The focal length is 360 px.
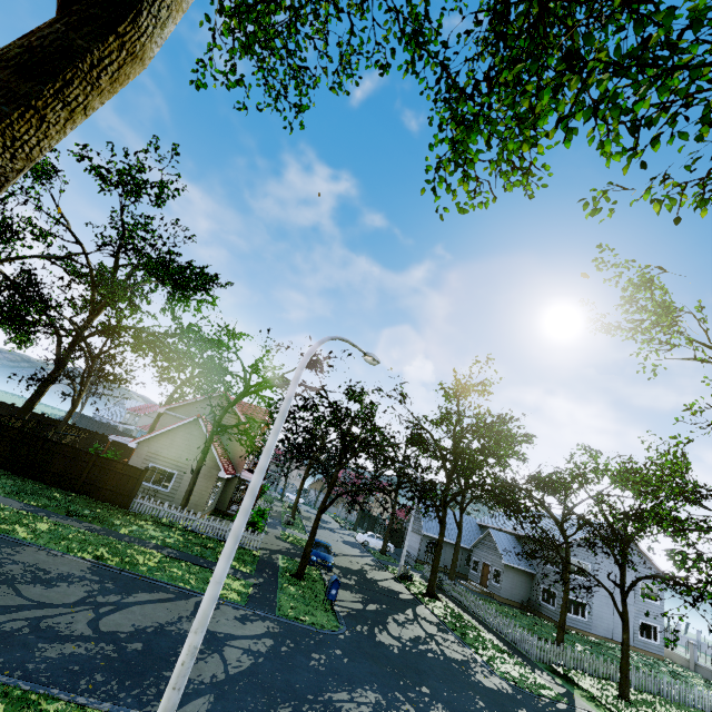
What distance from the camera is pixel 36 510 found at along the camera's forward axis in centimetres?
1606

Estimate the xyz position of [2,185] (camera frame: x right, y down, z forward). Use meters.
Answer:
(-3.84, -1.85, 3.87)

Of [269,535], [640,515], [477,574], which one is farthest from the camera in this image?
[477,574]

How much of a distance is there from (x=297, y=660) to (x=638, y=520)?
1554 cm

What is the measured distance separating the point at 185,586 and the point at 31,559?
16.4 ft

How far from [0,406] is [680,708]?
59712 mm

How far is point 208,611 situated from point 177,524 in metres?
17.0

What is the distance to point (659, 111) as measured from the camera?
15.8ft

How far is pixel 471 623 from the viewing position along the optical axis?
2203 centimetres

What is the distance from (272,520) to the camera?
3669 centimetres

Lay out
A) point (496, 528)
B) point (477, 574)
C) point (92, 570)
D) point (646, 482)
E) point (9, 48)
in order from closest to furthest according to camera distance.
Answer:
point (9, 48) < point (92, 570) < point (646, 482) < point (477, 574) < point (496, 528)

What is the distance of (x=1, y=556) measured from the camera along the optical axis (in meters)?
11.2

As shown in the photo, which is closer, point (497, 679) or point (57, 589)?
point (57, 589)

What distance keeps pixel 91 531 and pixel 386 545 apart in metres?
30.2

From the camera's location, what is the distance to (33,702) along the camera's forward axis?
20.8 feet

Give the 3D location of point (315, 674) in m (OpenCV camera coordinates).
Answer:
(-1.19, 9.35, 10.45)

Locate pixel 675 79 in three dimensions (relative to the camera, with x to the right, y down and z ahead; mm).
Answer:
(7574, -6546, 8430)

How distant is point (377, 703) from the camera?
32.9 ft

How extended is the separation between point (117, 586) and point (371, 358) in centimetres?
1138

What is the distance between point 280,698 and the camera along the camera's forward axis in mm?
8859

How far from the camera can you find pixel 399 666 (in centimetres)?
1284

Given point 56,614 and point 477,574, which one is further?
point 477,574

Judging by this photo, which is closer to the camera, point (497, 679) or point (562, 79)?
point (562, 79)
